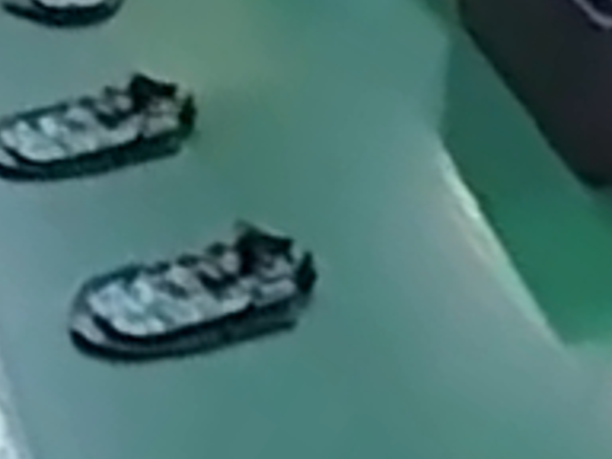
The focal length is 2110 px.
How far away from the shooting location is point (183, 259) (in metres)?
0.958

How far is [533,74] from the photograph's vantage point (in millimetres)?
1096

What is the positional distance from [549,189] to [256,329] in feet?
0.636

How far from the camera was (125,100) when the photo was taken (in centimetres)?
110.5

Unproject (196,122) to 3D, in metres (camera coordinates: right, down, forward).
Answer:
(-0.058, -0.056, 1.110)

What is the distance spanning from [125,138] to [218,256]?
0.484 feet

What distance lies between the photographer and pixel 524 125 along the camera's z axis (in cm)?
108.9

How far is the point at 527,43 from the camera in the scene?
3.606 feet

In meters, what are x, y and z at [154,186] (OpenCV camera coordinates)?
(-0.075, -0.021, 1.044)

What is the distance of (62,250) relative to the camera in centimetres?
98.2

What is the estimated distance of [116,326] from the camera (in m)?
0.919

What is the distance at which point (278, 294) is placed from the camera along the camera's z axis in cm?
95.4

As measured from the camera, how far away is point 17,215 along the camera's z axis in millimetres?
1026

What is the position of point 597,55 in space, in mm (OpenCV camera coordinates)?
(143, -86, 1061)
